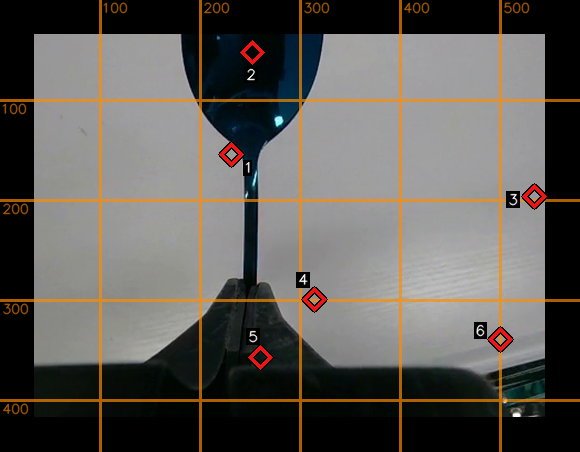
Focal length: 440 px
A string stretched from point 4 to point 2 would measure 27.0 centimetres.
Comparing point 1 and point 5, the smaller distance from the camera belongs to point 5.
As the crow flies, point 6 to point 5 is 34.6 centimetres.
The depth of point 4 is 36.9 centimetres.
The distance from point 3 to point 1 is 28.2 centimetres.
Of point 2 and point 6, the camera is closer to point 2.
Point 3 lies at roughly 40.8 centimetres from the camera.
